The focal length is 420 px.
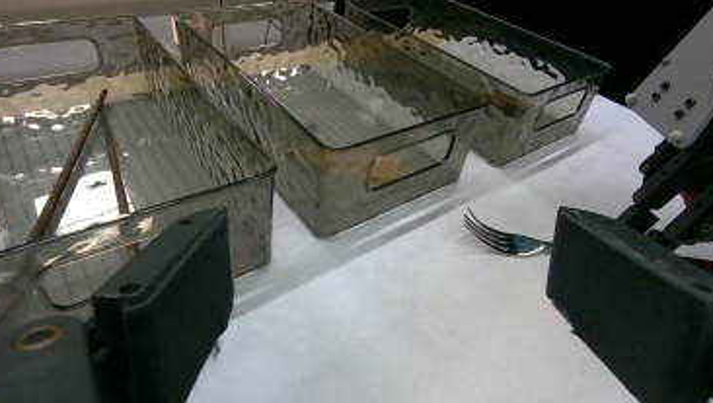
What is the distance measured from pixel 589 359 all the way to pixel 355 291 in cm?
14.6

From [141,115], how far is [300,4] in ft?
0.686

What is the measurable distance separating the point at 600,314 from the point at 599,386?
0.195m

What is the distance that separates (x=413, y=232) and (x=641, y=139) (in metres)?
0.344

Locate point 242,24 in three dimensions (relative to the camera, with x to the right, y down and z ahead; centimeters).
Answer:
(-11.9, -18.5, 44.1)

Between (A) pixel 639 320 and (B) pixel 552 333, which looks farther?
(B) pixel 552 333

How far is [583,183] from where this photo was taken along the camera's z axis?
0.396 m

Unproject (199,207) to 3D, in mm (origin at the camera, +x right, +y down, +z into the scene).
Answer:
(-77, 3, 208)

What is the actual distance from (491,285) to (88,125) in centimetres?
34.0

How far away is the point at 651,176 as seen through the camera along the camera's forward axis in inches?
11.75

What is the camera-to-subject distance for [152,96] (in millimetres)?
402

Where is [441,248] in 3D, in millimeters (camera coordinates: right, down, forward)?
(62, 34, 308)

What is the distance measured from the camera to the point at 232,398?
208 mm

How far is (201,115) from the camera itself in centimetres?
30.4

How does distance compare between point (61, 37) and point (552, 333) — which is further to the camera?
point (61, 37)

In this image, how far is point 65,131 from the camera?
35.4 cm

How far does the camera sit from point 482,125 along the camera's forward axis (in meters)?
0.394

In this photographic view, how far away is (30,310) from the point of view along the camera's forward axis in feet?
0.608

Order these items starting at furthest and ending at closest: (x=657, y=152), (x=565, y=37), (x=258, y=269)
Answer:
(x=565, y=37), (x=657, y=152), (x=258, y=269)

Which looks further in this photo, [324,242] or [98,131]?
[98,131]

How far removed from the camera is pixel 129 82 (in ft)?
1.308

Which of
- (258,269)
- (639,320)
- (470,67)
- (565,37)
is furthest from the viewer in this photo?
(565,37)

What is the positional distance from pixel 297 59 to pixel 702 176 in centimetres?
40.4
